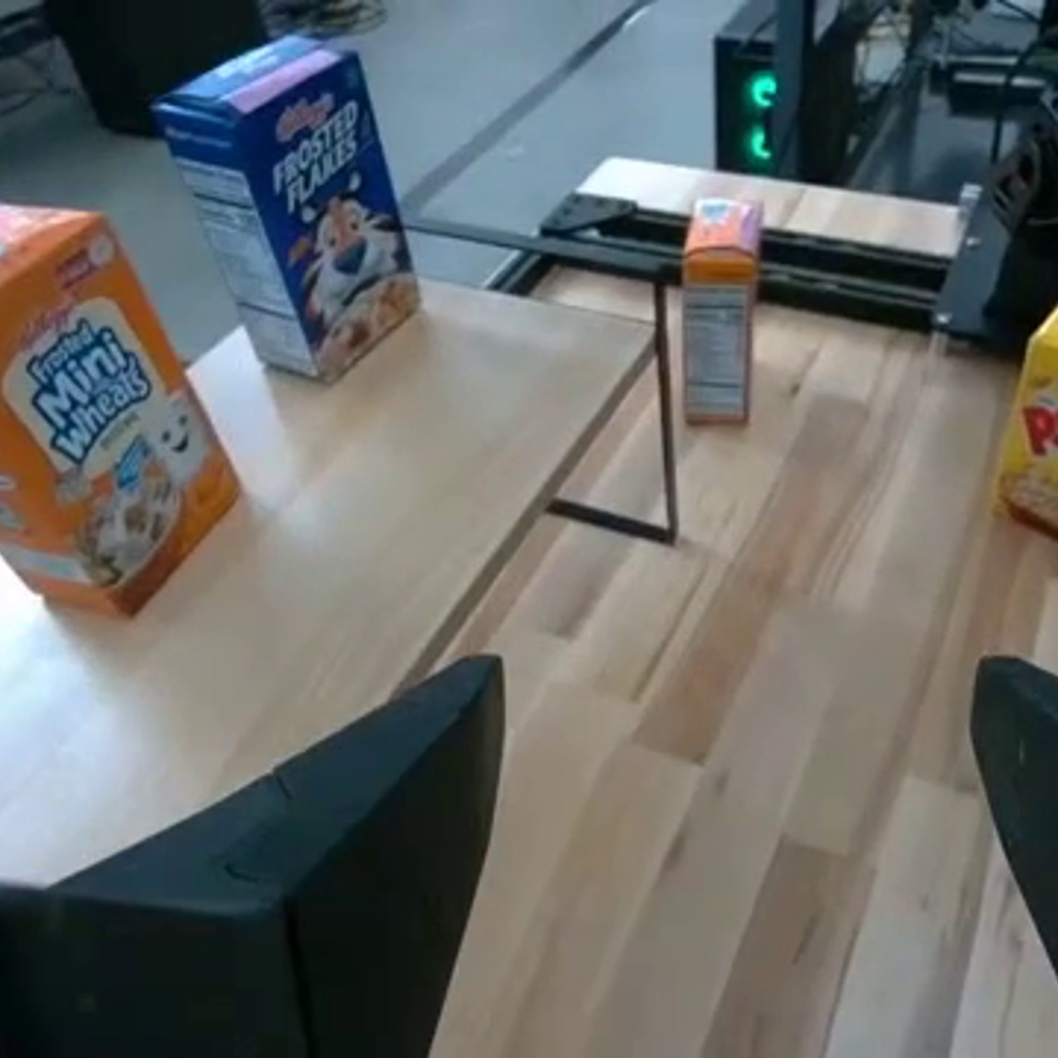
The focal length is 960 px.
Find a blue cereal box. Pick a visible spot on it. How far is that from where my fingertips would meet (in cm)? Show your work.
Where the fingertips would meet: at (752, 704), depth ≈ 11.0 cm
Blue cereal box: at (268, 127), depth ≈ 35.6 cm
Ahead = object depth - fingertip depth = 35.6 - 11.0 = 24.6 cm
Right of the fingertips ≈ -15.9 cm
Down from the fingertips ≈ -17.3 cm
Straight-line distance = √(ahead² + right² + down²) = √(24.6² + (-15.9)² + (-17.3)²) = 34.0 cm
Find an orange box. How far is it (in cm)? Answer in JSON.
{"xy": [1, 348], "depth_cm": 27.6}
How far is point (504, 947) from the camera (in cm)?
39.8
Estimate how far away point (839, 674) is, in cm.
48.3
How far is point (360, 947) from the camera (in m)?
0.07
